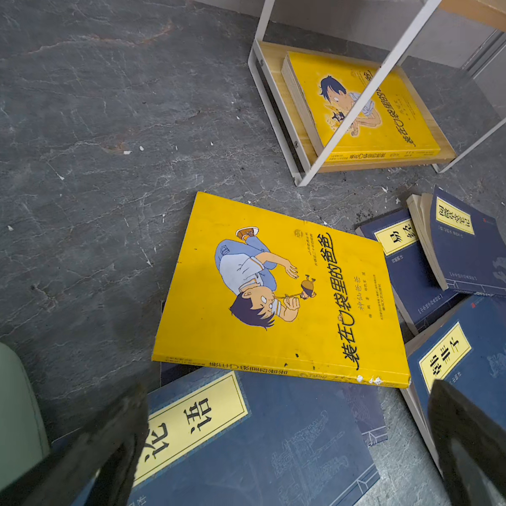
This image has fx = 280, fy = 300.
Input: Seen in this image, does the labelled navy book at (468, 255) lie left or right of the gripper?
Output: Right.
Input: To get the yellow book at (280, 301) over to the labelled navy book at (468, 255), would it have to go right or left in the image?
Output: Right.
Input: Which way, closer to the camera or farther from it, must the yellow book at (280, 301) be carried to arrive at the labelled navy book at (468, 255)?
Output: Farther.
